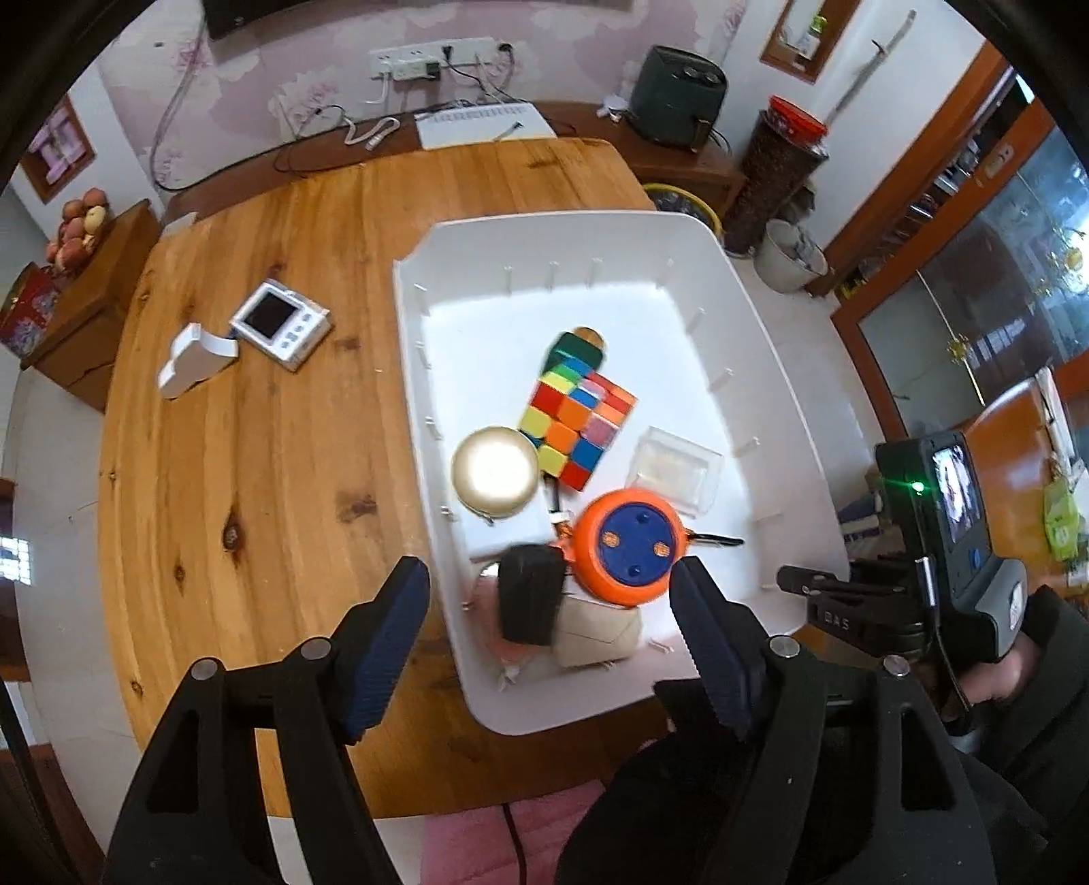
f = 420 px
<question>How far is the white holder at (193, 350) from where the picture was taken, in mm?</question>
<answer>About 245 mm.</answer>
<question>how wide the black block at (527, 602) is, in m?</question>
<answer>roughly 0.037 m</answer>
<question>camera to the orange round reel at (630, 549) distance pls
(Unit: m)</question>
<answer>That's 0.258 m.</answer>
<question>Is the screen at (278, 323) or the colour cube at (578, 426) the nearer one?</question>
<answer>The closer one is the colour cube.</answer>
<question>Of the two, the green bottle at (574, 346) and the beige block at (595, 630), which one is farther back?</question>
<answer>Probably the green bottle.</answer>
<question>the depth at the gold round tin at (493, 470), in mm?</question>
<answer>Somewhere near 247 mm.</answer>
